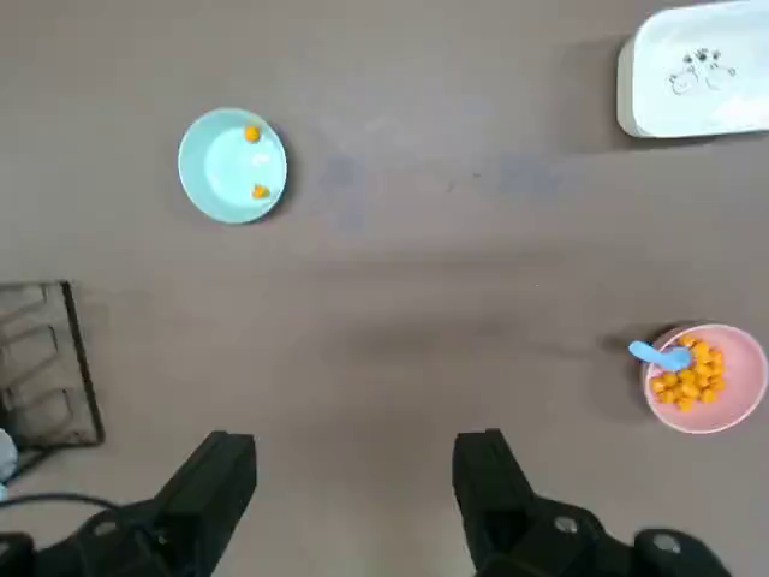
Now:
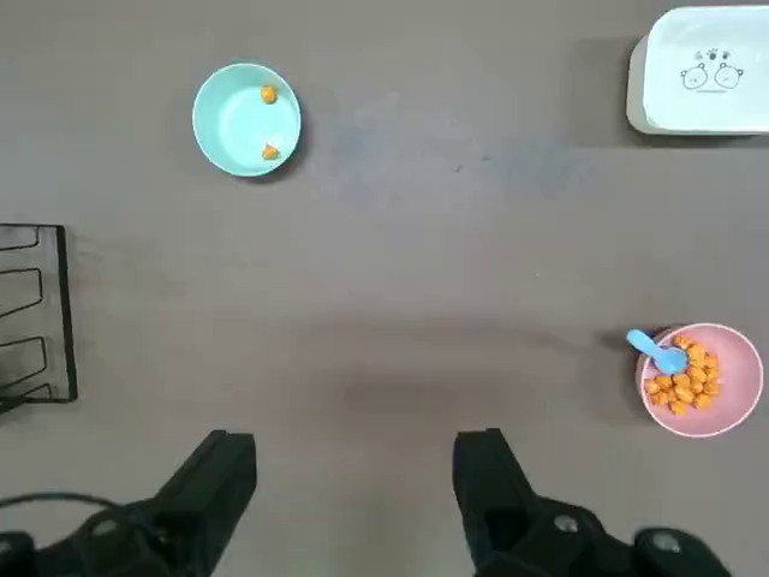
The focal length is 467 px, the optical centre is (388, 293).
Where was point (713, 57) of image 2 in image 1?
[703, 58]
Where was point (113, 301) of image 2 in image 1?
[126, 348]
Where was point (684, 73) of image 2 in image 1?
[673, 78]
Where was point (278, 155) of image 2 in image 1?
[267, 194]
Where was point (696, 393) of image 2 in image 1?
[702, 388]
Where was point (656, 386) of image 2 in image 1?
[662, 385]
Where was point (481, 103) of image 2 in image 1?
[467, 121]
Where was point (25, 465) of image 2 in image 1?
[66, 504]
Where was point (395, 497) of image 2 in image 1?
[416, 505]
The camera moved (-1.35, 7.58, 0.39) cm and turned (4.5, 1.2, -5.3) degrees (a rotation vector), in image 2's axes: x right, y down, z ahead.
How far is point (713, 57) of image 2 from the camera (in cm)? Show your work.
In image 1: (703, 58)
Lens distortion: small
Without the rotation = (703, 58) rotated by (-4.5, -1.2, 5.3) degrees = (697, 133)
Disparity in y = 133 − 57 = 76 px
Pixels from centre = 133 − 293 = -160 px
Depth = (focal length × move down − pixels from centre × move ahead) / disparity = (467 × 7.58 − (-160) × 0.39) / 76 = (3539.86 − (-62.4)) / 76 = 3602.26 / 76 = 47.4 cm
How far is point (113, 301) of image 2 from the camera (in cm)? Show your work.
In image 1: (126, 348)
Lens distortion: small
Without the rotation = (126, 348) rotated by (-4.5, -1.2, 5.3) degrees = (104, 361)
Disparity in y = 361 − 301 = 60 px
Pixels from centre = 361 − 293 = 68 px
Depth = (focal length × move down − pixels from centre × move ahead) / disparity = (467 × 7.58 − 68 × 0.39) / 60 = (3539.86 − 26.52) / 60 = 3513.34 / 60 = 58.6 cm
